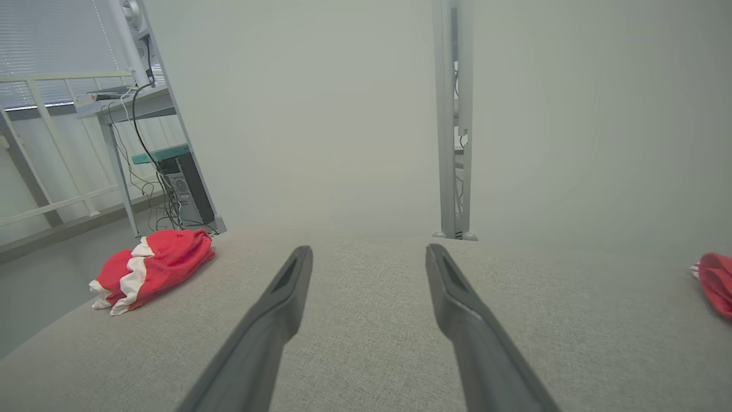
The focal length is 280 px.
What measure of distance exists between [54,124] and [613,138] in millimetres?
2751

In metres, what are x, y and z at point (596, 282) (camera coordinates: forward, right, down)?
(0.325, 0.271, 0.089)

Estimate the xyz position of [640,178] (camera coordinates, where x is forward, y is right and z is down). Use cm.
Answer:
(53.2, 53.6, -5.5)

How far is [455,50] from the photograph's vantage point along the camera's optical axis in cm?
61.5

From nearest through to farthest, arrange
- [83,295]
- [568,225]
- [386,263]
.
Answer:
[386,263]
[568,225]
[83,295]

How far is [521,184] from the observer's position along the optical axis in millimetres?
644

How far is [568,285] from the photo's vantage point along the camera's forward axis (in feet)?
1.063

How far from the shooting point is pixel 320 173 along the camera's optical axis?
0.889 meters

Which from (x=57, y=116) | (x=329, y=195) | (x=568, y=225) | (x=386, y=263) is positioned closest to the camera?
(x=386, y=263)

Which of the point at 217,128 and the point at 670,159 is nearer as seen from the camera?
the point at 670,159

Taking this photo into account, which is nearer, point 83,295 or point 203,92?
point 203,92

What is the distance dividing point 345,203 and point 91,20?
2.296 metres

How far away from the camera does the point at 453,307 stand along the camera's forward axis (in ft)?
0.270

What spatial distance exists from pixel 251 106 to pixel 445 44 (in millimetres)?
625

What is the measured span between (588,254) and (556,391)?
264 millimetres

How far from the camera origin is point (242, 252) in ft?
1.679

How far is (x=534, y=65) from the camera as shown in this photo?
0.553 meters

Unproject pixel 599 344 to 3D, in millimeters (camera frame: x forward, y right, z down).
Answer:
(238, 203, 120)

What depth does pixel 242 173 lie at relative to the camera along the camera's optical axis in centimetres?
105.7

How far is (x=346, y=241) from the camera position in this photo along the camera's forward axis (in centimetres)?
51.1

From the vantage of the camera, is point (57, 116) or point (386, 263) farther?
point (57, 116)

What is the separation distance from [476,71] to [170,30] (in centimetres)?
103.2

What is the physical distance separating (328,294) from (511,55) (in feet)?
1.898
